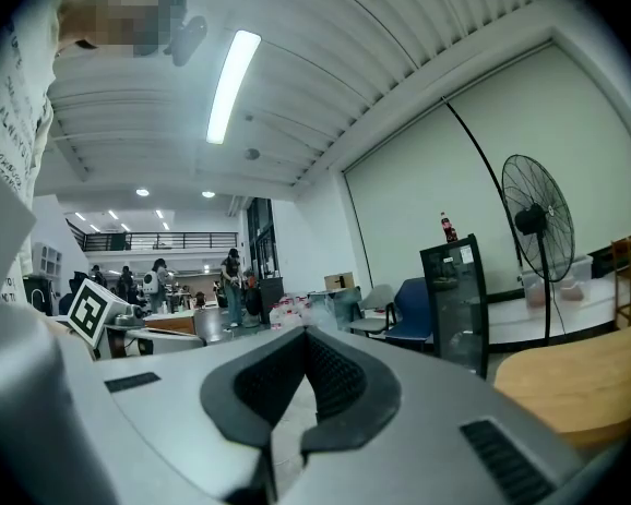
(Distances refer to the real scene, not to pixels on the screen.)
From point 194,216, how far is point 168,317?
5.100 metres

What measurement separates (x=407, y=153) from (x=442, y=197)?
715mm

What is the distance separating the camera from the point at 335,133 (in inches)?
83.08

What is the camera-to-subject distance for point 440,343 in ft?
3.058

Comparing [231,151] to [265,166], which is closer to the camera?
[231,151]

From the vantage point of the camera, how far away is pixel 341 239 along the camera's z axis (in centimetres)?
240.1

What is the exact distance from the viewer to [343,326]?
1.805m

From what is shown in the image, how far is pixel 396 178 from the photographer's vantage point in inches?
73.39

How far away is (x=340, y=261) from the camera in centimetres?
243.7

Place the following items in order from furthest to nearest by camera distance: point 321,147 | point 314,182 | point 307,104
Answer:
1. point 314,182
2. point 321,147
3. point 307,104

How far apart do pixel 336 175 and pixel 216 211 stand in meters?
5.157

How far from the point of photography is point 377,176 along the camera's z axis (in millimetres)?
2087

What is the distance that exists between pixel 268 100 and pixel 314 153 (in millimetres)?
1183

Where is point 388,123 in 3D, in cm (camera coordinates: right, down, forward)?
(91.3, -158.0, 163.4)

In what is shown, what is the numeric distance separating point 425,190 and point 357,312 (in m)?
1.622

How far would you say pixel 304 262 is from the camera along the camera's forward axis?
3209 millimetres

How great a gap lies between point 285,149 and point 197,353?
2.735m

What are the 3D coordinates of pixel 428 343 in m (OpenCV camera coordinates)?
(1.203, 0.961, 1.445)

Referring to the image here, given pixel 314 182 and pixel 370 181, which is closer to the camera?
pixel 370 181

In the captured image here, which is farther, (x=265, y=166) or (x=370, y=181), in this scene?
(x=265, y=166)

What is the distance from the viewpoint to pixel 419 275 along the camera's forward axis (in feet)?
5.678

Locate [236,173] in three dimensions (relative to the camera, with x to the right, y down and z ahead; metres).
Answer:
(-1.323, -1.323, 2.434)

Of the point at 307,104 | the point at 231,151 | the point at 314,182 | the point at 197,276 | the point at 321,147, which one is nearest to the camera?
the point at 307,104
